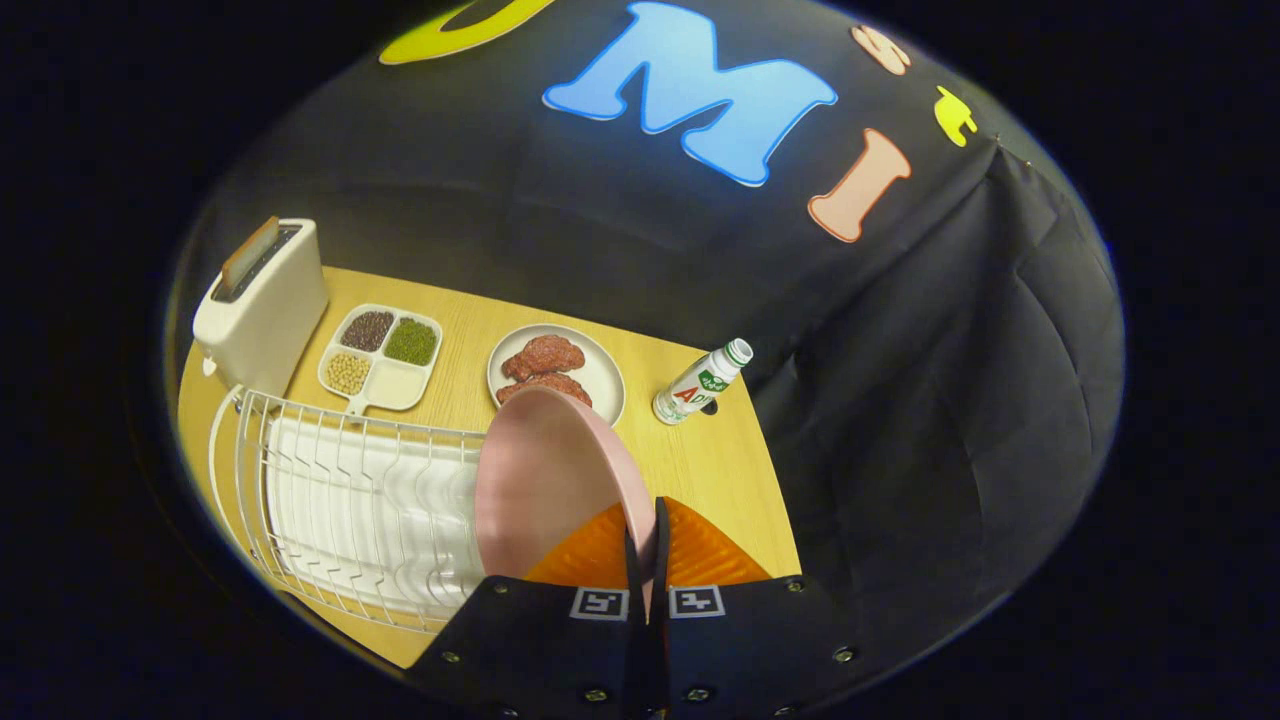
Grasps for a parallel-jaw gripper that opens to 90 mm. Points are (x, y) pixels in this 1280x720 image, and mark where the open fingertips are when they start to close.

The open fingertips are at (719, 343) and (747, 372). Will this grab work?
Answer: Yes

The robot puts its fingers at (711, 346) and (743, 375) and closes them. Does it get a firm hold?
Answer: Yes

